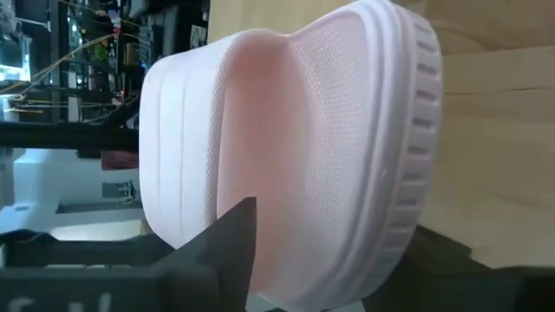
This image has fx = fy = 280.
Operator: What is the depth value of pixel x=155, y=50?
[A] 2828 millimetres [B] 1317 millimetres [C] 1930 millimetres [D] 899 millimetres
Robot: [D] 899 millimetres
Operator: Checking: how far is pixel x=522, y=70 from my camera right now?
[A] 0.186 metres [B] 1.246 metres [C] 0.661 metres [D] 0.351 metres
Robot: [A] 0.186 metres
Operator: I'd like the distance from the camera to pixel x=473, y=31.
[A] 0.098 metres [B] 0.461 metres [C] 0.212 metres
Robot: [C] 0.212 metres
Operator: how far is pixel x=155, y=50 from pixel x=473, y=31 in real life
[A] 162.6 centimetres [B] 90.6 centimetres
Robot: [B] 90.6 centimetres
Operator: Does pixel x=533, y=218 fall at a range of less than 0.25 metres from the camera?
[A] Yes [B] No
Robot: [A] Yes
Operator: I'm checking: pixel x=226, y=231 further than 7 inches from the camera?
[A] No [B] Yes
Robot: [A] No
